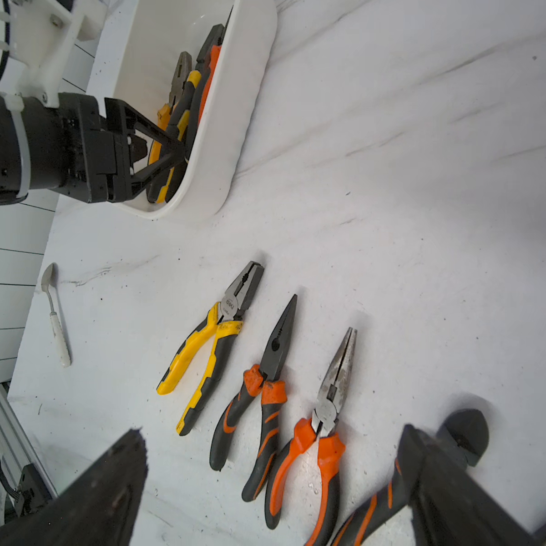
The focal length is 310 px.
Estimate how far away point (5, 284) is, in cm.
56.6
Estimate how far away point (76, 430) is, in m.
0.426
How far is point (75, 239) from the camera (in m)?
0.487
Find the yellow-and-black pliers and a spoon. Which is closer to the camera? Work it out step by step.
Yellow-and-black pliers: at (221, 325), depth ~ 28.4 cm
Spoon: at (51, 268), depth ~ 50.9 cm
Comparison: 28.4 < 50.9
Closer: yellow-and-black pliers
